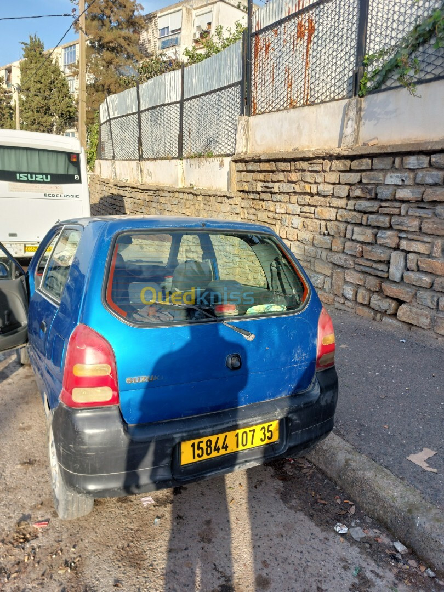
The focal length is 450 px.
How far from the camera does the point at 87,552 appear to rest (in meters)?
2.27

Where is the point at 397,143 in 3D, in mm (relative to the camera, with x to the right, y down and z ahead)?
(2076, -1804, 5293)

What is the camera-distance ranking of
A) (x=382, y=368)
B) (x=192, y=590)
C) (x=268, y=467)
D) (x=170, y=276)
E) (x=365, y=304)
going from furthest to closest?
(x=365, y=304)
(x=382, y=368)
(x=268, y=467)
(x=170, y=276)
(x=192, y=590)

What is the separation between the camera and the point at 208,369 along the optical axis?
2.30 m

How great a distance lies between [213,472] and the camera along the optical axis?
2.34m

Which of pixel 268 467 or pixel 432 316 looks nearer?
pixel 268 467

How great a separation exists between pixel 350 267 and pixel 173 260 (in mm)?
3891

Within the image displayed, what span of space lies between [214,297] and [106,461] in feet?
3.29

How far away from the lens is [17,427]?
3.50m

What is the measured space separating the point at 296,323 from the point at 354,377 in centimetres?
187

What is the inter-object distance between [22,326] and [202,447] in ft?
7.65

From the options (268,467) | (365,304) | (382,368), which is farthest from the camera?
(365,304)

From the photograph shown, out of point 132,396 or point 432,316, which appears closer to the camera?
point 132,396

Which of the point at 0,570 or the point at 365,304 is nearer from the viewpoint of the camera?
the point at 0,570

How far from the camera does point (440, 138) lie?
480 cm

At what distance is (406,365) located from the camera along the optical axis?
4418mm

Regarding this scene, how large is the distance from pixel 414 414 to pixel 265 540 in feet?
5.64

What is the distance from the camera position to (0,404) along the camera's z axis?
3.86 m

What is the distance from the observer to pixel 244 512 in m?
2.62

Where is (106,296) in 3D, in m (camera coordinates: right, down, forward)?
(-0.57, 0.00, 2.21)

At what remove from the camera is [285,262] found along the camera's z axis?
290cm

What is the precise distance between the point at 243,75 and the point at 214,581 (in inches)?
321

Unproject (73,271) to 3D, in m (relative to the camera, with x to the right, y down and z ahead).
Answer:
(-0.83, -0.14, 2.49)
